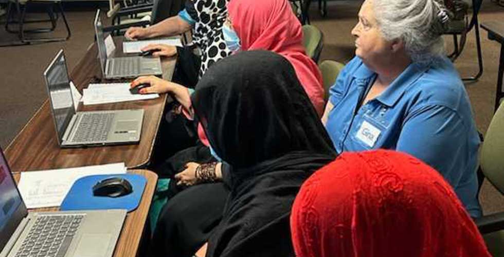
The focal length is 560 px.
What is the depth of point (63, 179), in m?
1.539
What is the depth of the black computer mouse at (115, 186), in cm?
145.8
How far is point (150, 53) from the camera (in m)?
2.668
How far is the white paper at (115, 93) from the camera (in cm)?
215.0
